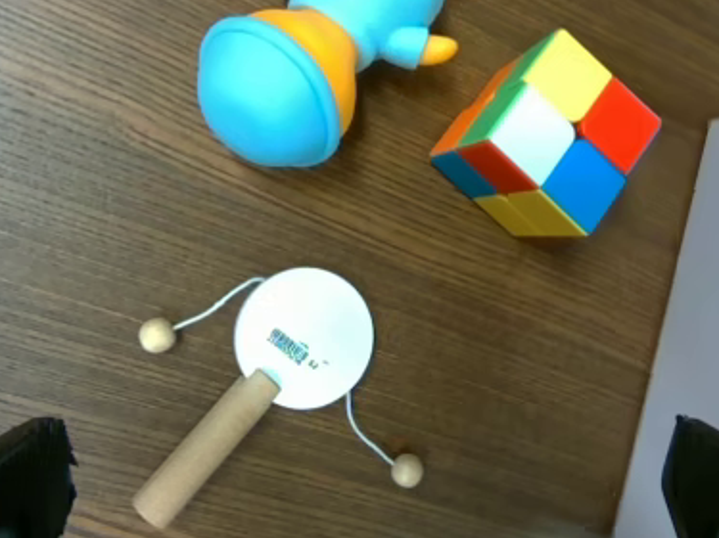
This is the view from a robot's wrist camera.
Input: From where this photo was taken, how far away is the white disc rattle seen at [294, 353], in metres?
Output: 0.219 metres from the camera.
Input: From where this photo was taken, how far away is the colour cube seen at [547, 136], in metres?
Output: 0.202 metres from the camera.
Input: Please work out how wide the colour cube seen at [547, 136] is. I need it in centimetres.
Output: 6.1 centimetres wide.
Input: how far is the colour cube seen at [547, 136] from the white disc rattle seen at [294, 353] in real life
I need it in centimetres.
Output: I get 11.3 centimetres.
